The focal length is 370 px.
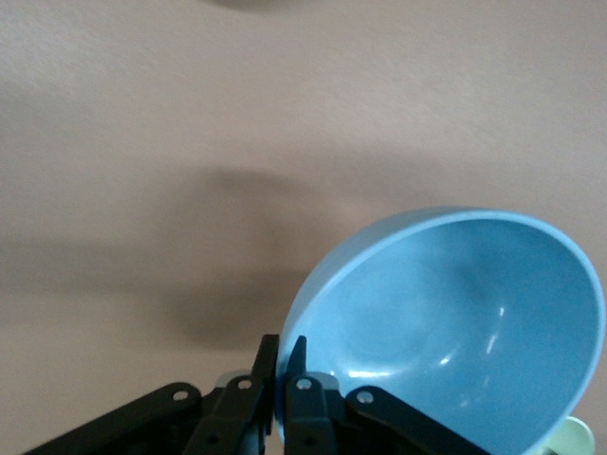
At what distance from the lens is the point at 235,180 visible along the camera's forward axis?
24.0cm

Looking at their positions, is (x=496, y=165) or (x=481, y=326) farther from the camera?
(x=496, y=165)

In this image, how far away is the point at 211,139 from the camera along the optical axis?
0.751 ft

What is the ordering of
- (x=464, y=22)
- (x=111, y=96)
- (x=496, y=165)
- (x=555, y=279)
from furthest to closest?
(x=496, y=165) → (x=464, y=22) → (x=111, y=96) → (x=555, y=279)

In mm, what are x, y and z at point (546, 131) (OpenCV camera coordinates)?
(184, -77, 280)

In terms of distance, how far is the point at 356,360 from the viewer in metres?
0.19

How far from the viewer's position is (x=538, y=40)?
0.26 metres

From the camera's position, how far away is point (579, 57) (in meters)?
0.27

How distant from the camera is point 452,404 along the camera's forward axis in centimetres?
18.1

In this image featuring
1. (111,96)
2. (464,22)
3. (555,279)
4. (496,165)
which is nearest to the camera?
(555,279)

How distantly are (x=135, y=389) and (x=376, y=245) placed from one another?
0.785ft

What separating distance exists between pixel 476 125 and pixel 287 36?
14.8 cm

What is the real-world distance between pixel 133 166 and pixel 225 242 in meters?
0.07

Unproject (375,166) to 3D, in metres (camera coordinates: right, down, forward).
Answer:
(0.048, -0.046, 0.258)

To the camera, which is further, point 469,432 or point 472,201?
point 472,201

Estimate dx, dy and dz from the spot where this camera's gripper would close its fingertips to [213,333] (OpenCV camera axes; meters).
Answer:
(-0.058, 0.013, 0.106)

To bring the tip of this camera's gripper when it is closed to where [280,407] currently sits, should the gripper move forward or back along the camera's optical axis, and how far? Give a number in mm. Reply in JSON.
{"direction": "back", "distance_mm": 36}

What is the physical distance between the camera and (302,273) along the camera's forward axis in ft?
0.89

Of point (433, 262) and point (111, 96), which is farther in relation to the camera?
point (111, 96)

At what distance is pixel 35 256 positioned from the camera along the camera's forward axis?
22.7 cm

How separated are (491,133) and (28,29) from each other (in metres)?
0.29

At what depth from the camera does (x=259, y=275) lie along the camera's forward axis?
0.865ft

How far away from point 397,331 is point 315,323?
4.7 cm

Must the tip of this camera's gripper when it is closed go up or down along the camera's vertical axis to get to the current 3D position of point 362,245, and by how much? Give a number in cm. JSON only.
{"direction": "up", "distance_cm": 5.7}

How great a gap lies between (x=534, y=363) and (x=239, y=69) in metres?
0.22

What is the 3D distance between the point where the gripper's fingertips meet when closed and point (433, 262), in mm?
86

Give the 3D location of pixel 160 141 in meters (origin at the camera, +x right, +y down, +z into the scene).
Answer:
(-0.089, -0.055, 0.223)
